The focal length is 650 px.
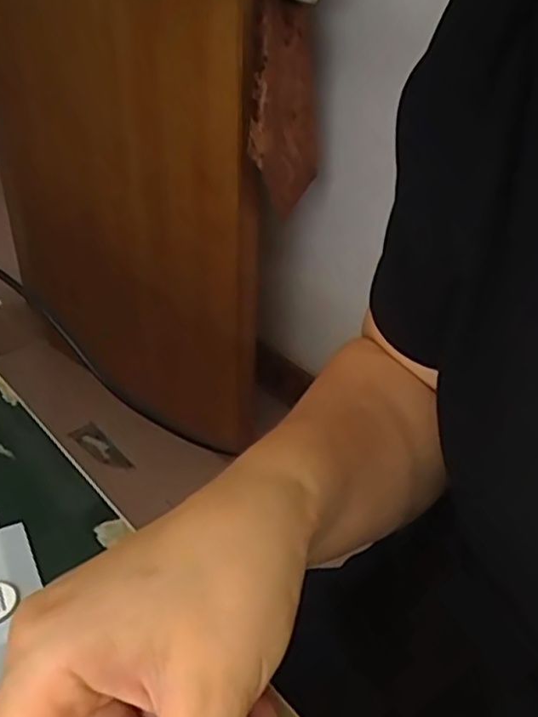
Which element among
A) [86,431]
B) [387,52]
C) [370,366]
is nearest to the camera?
[370,366]

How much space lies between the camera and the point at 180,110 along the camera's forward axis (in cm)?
104.1

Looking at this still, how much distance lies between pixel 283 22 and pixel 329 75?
0.143 m

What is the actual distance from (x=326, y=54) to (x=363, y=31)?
8.7 centimetres

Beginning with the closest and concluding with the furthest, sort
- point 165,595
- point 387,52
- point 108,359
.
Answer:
point 165,595 < point 387,52 < point 108,359

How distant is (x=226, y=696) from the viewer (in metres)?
0.181

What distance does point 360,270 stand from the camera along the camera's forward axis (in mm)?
1321

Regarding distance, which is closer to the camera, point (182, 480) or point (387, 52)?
point (387, 52)

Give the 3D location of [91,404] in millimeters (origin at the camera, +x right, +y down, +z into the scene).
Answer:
(-384, 100, 1465)

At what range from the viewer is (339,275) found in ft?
4.270

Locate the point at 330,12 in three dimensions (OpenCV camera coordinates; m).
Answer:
(0.097, -0.538, 1.009)

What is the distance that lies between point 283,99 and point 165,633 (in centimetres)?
94.3

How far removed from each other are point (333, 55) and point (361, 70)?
75 millimetres

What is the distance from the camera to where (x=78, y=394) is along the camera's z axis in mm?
1452

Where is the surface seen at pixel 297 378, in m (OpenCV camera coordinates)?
(0.073, 0.049, 1.633)

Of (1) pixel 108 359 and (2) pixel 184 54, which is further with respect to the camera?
(1) pixel 108 359

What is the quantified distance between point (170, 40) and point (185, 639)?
3.101 ft

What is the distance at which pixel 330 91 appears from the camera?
1085mm

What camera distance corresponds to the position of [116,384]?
138.0 cm

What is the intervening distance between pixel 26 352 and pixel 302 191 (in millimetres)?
631

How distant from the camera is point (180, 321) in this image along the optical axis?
4.401 ft

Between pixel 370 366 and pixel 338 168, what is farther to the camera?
pixel 338 168

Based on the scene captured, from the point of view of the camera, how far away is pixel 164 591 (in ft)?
0.613
